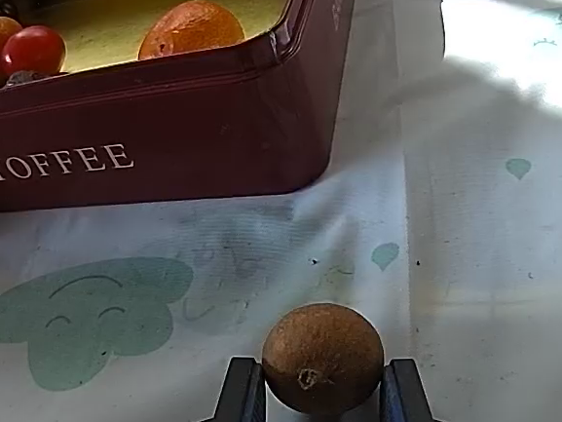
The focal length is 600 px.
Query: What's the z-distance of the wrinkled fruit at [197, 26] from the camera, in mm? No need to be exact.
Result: It's about 195mm away.
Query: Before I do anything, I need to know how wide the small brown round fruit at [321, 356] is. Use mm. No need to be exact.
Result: I'd say 24mm.
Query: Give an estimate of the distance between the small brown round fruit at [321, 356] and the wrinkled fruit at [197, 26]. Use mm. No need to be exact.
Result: Looks like 130mm.
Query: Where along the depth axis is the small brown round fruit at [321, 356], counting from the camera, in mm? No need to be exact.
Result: Maybe 114mm.
